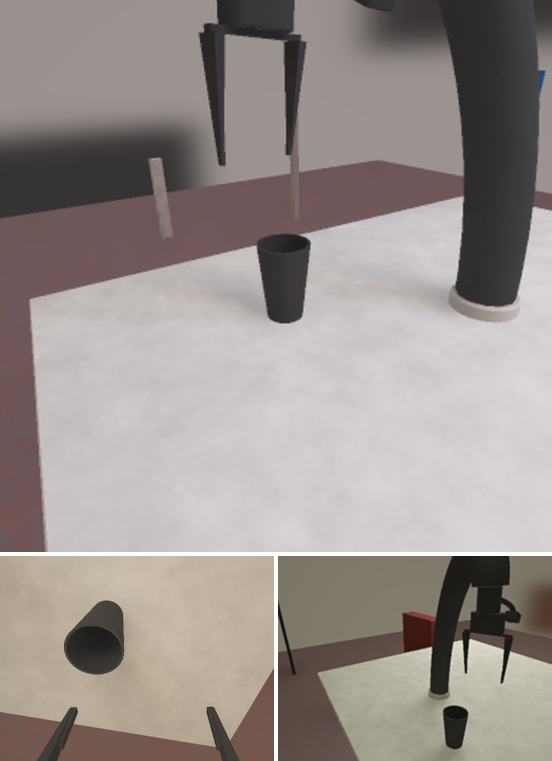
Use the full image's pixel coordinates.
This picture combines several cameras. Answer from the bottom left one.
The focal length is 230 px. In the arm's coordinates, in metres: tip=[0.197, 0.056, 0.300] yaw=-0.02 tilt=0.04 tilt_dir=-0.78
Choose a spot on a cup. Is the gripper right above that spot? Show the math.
Cup: pixel (97, 641)
Where the gripper would land: (144, 601)
Offset right in the image ≈ -0.069 m
Offset up in the image ≈ -0.044 m
Image right, in the arm's axes = (cos(yaw), sin(yaw)) = (cos(-0.02), sin(-0.02)) = (1.000, -0.020)
Image up, in the arm's axes = (-sin(yaw), cos(yaw)) = (0.020, 1.000)
Move = offset right × image right + offset up × image up = -0.069 × (1.000, -0.020) + (-0.044) × (0.020, 1.000) = (-0.070, -0.043) m
Goal = tip + move = (0.197, 0.056) + (-0.070, -0.043) = (0.127, 0.013) m
Distance to move = √((-0.070)² + (-0.043)²) = 0.082 m
Lined up (within 0.02 m)? 0.082 ≥ 0.02, so no
